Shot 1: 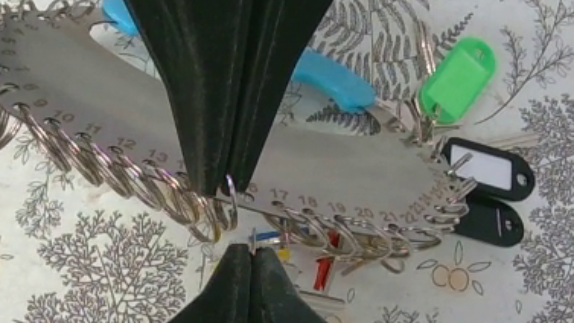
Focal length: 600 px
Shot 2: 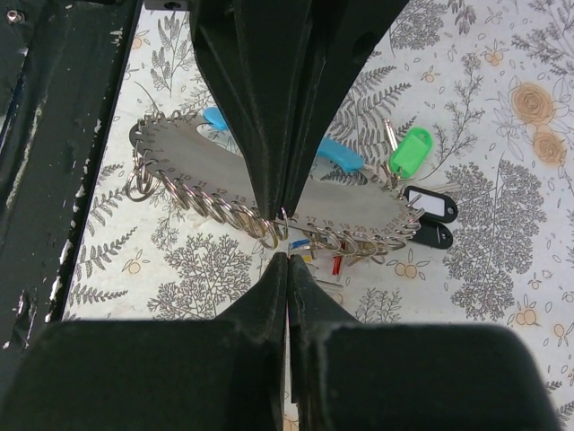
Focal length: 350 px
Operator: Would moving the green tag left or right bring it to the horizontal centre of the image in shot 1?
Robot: left
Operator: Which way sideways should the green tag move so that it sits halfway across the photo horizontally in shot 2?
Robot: left
